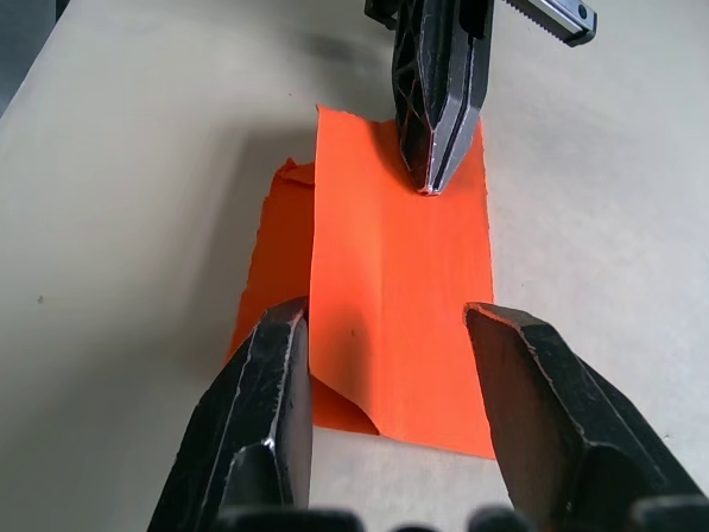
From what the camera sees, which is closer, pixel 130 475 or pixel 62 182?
pixel 130 475

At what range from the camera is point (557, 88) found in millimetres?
226

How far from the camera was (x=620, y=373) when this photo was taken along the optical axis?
14.4 centimetres

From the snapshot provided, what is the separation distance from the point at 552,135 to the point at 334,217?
129 mm

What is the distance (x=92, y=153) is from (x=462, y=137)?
0.109 meters

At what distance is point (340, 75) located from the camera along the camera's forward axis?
176 millimetres

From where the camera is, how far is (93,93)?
13.3 cm

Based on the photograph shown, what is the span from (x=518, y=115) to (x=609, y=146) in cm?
5.1

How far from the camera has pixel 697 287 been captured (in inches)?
7.05

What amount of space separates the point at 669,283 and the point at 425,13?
13.5 centimetres

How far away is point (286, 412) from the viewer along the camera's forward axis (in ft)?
0.215

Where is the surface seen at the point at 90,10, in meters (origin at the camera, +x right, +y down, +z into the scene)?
(-0.085, -0.083, 0.149)

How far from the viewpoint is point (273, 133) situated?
0.493 feet

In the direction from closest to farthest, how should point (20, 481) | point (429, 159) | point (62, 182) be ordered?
point (20, 481) → point (62, 182) → point (429, 159)

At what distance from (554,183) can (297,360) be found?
14.7cm

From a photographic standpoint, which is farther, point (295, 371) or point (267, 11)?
point (267, 11)

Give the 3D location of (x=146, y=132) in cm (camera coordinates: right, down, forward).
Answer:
(-6.0, -3.8, 13.3)

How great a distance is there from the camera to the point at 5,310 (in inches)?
3.88

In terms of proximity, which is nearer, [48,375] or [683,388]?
[48,375]

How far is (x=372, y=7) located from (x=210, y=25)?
60 millimetres

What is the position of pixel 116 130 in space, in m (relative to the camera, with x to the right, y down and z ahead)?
(-0.067, -0.038, 0.130)

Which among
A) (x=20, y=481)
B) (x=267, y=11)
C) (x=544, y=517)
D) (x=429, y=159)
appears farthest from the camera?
(x=267, y=11)

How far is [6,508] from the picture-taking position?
8.3 cm
